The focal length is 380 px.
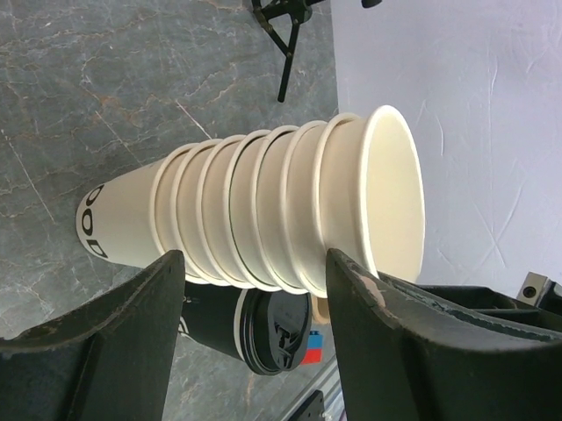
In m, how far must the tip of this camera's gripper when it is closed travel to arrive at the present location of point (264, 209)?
0.022

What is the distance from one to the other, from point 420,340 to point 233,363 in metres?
0.405

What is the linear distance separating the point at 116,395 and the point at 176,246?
4.58 inches

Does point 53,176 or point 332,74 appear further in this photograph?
point 332,74

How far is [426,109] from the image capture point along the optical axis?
66.4 cm

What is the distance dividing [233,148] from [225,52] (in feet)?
0.959

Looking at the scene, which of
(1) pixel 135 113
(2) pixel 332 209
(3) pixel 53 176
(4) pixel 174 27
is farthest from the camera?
(4) pixel 174 27

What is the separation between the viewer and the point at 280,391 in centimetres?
51.9

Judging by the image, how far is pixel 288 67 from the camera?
49.3cm

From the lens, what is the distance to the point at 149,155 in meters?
0.336

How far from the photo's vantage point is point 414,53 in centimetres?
66.1

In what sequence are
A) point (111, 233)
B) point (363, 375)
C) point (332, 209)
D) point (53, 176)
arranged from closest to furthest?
point (363, 375)
point (332, 209)
point (111, 233)
point (53, 176)

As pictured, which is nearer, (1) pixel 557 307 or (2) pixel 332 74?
(1) pixel 557 307

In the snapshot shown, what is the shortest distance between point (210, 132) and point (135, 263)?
20.8 centimetres

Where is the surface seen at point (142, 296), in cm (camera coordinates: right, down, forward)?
(-3.6, 2.2, 9.5)

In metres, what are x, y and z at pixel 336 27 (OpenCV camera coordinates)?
(0.103, -0.344, 0.718)

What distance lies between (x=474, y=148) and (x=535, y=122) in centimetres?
8.7

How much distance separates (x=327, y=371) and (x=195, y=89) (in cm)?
50.4

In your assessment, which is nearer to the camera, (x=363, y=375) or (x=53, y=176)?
(x=363, y=375)

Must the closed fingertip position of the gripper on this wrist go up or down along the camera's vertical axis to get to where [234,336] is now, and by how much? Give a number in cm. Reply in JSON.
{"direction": "down", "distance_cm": 7.7}

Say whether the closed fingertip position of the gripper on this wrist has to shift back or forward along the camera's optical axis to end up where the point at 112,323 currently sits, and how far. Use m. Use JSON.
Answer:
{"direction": "back", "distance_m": 0.071}

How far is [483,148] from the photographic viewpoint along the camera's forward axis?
63.0 centimetres

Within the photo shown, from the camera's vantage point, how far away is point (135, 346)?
0.087m

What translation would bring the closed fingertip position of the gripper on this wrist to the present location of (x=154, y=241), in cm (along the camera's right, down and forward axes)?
(-5.6, -0.3, 4.9)

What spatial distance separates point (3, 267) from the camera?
0.769ft

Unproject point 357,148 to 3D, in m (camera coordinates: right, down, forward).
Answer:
(0.028, -0.023, 0.142)

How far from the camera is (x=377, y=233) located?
0.194 metres
